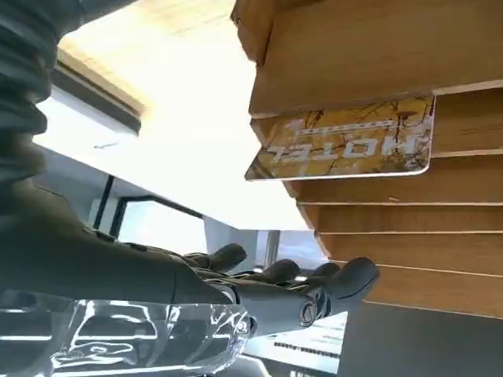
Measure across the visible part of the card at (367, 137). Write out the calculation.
Real size ≈ 5.2 cm
Opposite edges: (262, 142), (431, 134)
Size in the image = √((431 − 262)² + (142 − 134)²) = 169 px
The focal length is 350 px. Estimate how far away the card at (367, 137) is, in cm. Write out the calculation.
Depth = focal length × real size ÷ size in the image = 350 × 5.2 ÷ 169 = 10.8 cm
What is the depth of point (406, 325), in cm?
25.9
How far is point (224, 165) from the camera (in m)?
0.407
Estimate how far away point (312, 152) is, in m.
0.103
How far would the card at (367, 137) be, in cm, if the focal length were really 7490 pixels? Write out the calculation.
Depth = focal length × real size ÷ size in the image = 7490 × 5.2 ÷ 169 = 230.5 cm
